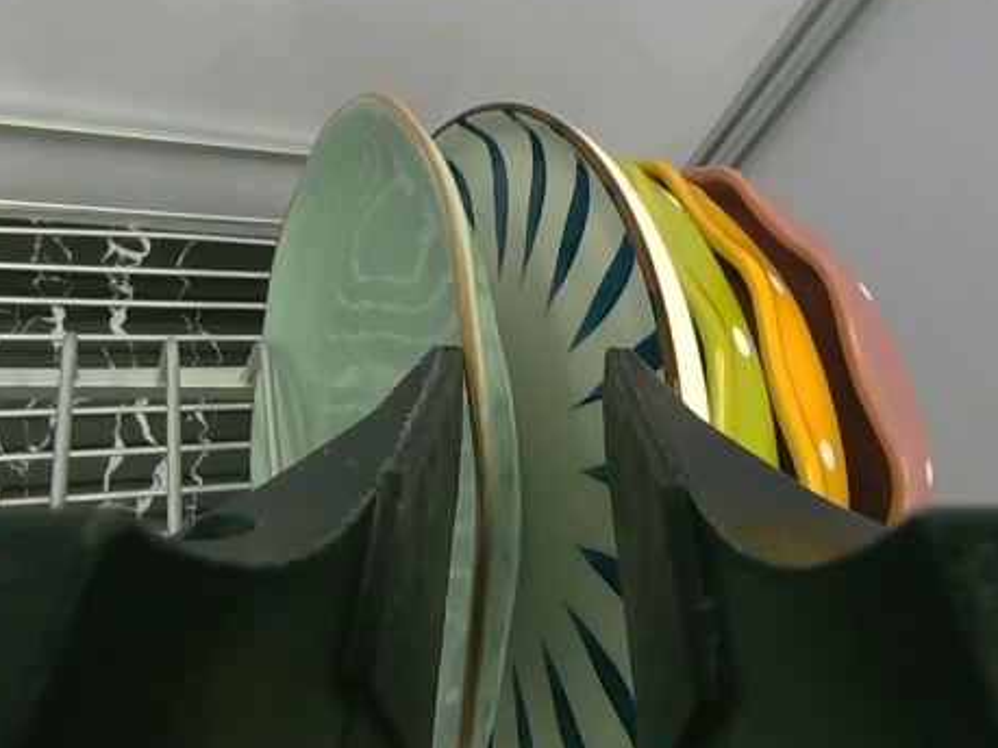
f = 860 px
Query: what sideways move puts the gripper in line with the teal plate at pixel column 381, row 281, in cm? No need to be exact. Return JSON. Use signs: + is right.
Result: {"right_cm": -4}
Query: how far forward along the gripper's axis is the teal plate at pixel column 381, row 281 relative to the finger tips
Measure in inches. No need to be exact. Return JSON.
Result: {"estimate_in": 2}
